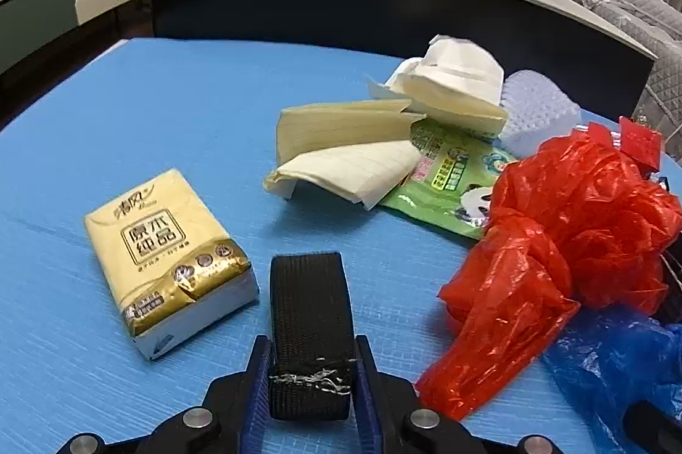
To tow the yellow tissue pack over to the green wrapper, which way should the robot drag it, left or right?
right
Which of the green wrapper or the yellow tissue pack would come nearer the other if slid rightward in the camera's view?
the yellow tissue pack
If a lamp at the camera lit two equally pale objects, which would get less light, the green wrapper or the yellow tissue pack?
the green wrapper
